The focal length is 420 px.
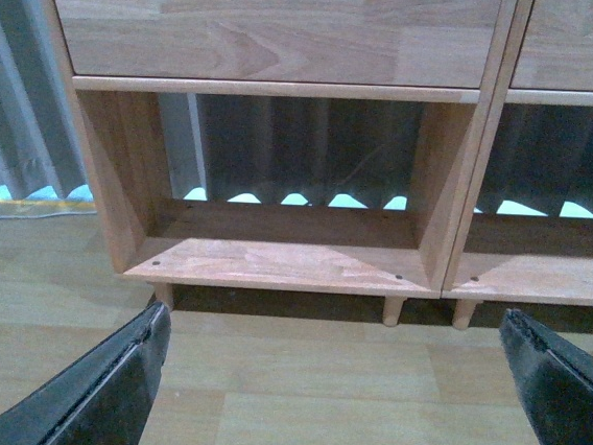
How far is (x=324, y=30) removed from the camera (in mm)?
509

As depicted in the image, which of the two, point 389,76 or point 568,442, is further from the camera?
point 389,76

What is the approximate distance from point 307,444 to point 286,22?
22.93 inches

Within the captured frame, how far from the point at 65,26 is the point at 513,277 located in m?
0.82

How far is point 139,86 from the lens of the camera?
1.833 feet

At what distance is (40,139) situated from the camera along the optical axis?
0.99 m

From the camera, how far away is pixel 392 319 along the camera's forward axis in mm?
796

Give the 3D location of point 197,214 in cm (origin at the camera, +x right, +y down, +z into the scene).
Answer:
(-22.1, -1.7, 93.5)

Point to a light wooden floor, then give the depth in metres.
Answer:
[308, 405], 0.665 metres

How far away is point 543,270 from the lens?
0.79 m

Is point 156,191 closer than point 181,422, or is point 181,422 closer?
point 181,422

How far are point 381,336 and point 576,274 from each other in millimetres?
390

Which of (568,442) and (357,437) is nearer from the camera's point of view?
(568,442)

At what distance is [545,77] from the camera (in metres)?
0.53

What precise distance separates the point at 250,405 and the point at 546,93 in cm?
62.0

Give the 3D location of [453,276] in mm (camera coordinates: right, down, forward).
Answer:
(275, 94, 726)

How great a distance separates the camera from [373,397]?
2.229 feet

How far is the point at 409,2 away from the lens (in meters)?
0.49
